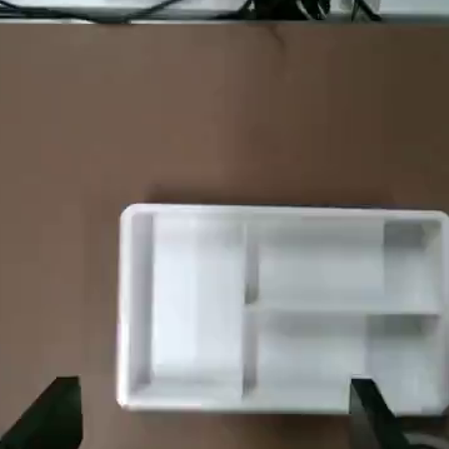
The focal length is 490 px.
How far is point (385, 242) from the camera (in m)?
0.377
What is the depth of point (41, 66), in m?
0.382
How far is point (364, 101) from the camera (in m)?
0.382
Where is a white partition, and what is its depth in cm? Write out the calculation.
Location: (287, 307)
Endpoints: (283, 412), (287, 208)
Size in the image = sqrt((287 - 283)^2 + (412 - 208)^2) = 204 px
True size: about 14.6 cm
Distance from the camera = focal length * true size / size in the image = 490 * 14.6 / 204 = 35.1 cm
